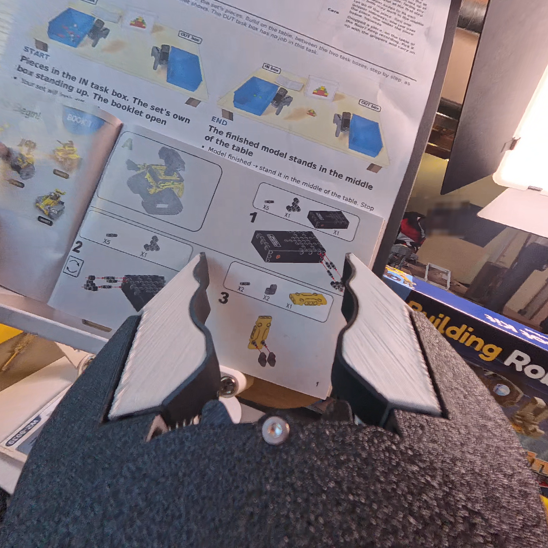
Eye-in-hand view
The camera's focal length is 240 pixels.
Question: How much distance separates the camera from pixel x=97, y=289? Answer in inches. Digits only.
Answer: 5.9

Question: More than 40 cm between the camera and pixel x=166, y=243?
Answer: No.

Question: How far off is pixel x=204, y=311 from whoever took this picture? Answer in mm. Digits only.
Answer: 105

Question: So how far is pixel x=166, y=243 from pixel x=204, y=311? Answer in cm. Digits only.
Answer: 7.3

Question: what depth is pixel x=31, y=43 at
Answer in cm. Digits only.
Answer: 16.4

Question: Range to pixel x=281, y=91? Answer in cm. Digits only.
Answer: 16.9

